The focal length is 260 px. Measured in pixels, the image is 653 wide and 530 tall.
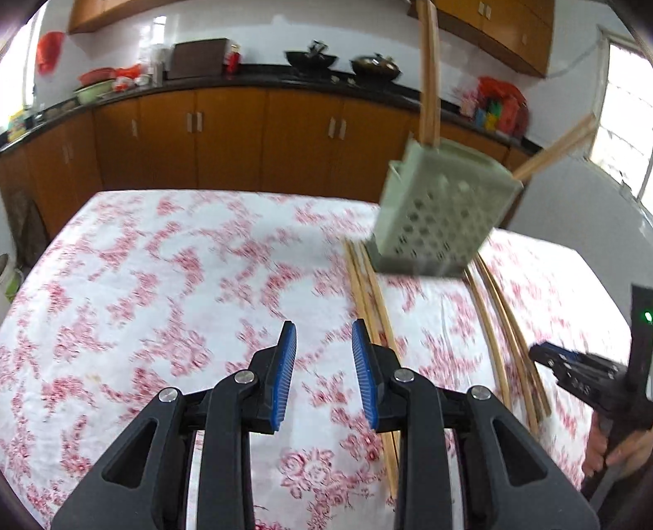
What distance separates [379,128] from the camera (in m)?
1.185

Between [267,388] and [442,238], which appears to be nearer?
[267,388]

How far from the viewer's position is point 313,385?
0.166 m

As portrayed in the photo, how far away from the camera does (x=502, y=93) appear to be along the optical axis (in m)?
1.228

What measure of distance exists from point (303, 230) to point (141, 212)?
22.3cm

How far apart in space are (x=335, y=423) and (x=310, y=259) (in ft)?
0.532

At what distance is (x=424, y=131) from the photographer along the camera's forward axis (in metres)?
0.164

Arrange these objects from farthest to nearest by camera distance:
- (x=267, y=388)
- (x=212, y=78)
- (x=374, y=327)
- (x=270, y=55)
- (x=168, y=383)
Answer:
(x=270, y=55), (x=212, y=78), (x=374, y=327), (x=168, y=383), (x=267, y=388)

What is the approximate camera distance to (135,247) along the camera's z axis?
8.93 inches

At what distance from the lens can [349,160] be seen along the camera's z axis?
131.0cm

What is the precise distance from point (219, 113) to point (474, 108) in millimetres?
1773

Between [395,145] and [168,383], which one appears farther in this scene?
[395,145]

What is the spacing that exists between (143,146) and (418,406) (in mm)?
1619

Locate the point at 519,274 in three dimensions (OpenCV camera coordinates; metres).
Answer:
(0.312, 0.016, 0.327)

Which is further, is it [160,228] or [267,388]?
[160,228]

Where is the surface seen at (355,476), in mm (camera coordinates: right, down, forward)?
(19, 133, 120)

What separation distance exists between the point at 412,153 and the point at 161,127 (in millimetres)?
1415

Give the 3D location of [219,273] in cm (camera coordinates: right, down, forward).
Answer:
(-10.1, 0.8, 22.7)

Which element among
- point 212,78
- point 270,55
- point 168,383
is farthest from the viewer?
point 270,55

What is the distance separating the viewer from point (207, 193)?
0.321m

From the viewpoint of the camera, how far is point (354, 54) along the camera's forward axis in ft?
4.229

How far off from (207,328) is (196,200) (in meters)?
0.201

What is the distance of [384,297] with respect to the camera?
0.798 ft
